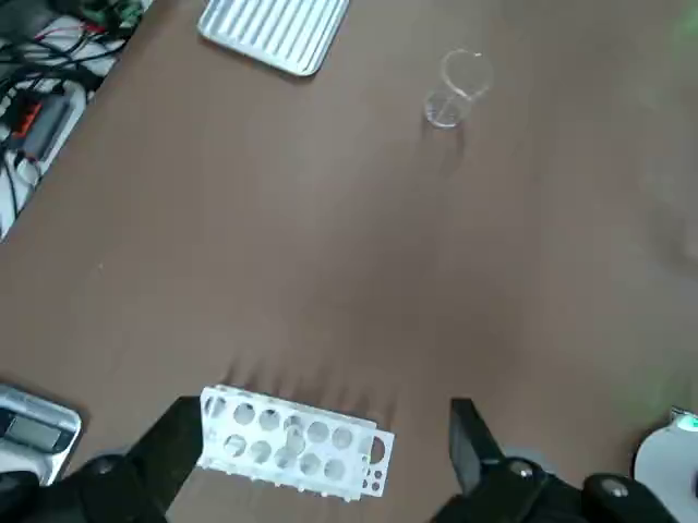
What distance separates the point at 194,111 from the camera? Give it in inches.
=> 24.9 in
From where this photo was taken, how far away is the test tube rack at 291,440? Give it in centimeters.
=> 47.0 cm
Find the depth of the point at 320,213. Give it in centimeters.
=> 63.1 cm
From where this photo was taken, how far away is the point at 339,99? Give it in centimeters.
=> 67.7 cm
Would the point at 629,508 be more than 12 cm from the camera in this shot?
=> No
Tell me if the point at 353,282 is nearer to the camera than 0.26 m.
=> No
